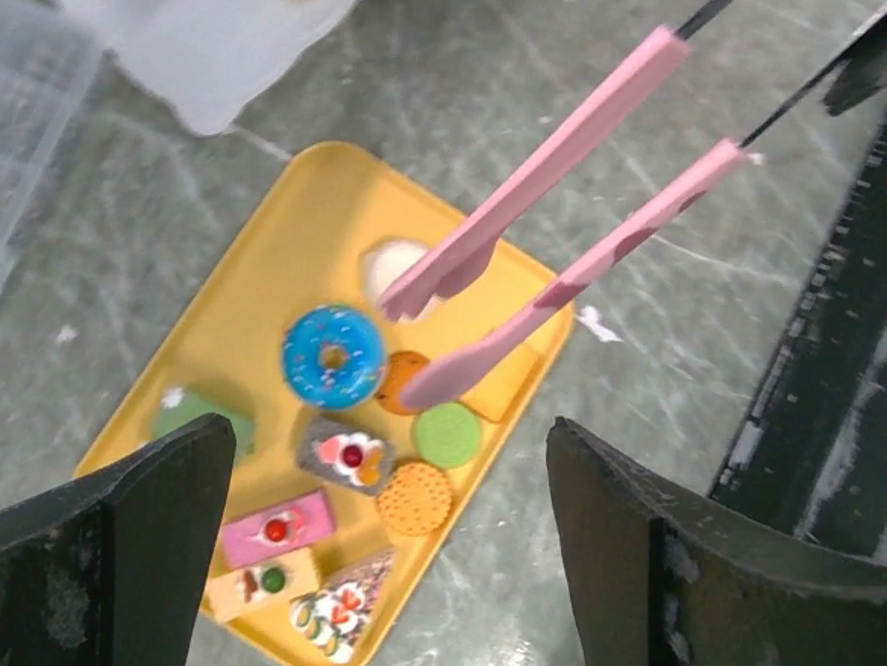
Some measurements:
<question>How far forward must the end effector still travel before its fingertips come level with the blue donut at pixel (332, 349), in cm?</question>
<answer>18.3 centimeters along the approach axis.</answer>
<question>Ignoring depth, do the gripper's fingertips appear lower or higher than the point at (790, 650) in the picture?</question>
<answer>The gripper's fingertips are higher in the picture.</answer>
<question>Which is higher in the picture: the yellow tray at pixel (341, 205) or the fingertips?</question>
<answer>In the picture, the yellow tray at pixel (341, 205) appears higher than the fingertips.</answer>
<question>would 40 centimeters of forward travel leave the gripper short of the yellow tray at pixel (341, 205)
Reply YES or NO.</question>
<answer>NO</answer>
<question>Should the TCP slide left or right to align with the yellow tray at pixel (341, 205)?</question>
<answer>Left, that's it.</answer>
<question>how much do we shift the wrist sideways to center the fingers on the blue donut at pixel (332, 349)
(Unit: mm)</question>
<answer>Something like 48 millimeters to the left.</answer>
